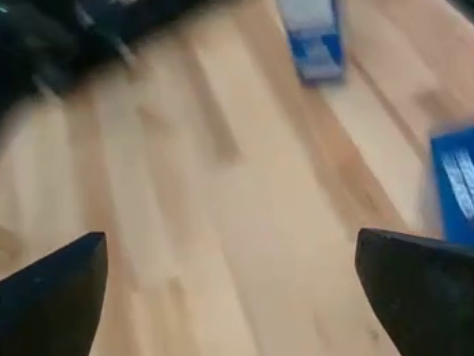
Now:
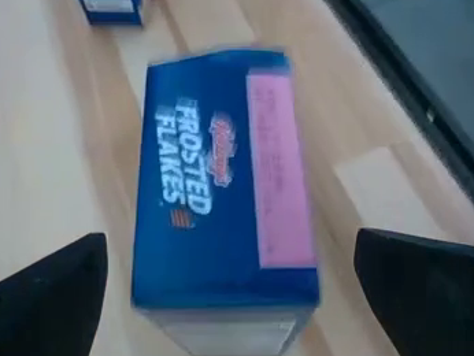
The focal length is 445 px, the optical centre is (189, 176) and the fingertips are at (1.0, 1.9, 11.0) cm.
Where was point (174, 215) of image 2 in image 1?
[473, 225]
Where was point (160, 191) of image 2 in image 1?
[460, 211]
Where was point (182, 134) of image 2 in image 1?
[468, 179]
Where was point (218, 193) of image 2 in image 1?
out of view
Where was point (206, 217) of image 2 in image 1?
out of view
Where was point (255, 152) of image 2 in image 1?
out of view
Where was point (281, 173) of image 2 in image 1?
out of view
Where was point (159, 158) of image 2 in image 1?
[454, 193]
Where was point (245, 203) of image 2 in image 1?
out of view
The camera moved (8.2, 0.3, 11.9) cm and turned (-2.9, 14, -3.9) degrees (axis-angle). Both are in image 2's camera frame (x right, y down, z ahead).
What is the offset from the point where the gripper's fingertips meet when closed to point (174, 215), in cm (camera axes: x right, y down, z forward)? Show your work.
Match in image 1: (473, 225)
Lens distortion: small
Without the rotation = (473, 225) rotated by (2.9, -14, 3.9) degrees = (335, 212)
Shift in x = 335 - 174 = 161 px
Pixels from centre = 335 - 189 = 146 px
Depth = (focal length * move right - pixels from centre * move ahead) / shift = (445 * 8.2 - 146 * 11.9) / 161 = (3649 - 1737.4) / 161 = 1911.6 / 161 = 11.9 cm
Right of the camera = (x - centre x) * depth / focal length = (174 - 189) * 11.9 / 445 = -0.4 cm
Down from the camera = (y - centre y) * depth / focal length = (215 - 176) * 11.9 / 445 = 1.0 cm
From the fingertips = (right, down, depth) - fingertips = (-0.4, 1.0, 11.9) - (1.0, 1.9, 11.0) = (-1.4, -0.9, 0.9) cm
Would closing now pinch that exact spot? maybe
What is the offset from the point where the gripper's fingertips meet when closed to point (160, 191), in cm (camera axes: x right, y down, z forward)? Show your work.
Match in image 1: (460, 211)
Lens distortion: small
Without the rotation = (460, 211) rotated by (2.9, -14, 3.9) degrees = (326, 199)
Shift in x = 326 - 160 = 166 px
Pixels from centre = 326 - 189 = 137 px
Depth = (focal length * move right - pixels from centre * move ahead) / shift = (445 * 8.2 - 137 * 11.9) / 166 = (3649 - 1630.3) / 166 = 2018.7 / 166 = 12.2 cm
Right of the camera = (x - centre x) * depth / focal length = (160 - 189) * 12.2 / 445 = -0.8 cm
Down from the camera = (y - centre y) * depth / focal length = (191 - 176) * 12.2 / 445 = 0.4 cm
From the fingertips = (right, down, depth) - fingertips = (-0.8, 0.4, 12.2) - (1.0, 1.9, 11.0) = (-1.8, -1.5, 1.2) cm
Would closing now pinch that exact spot? no
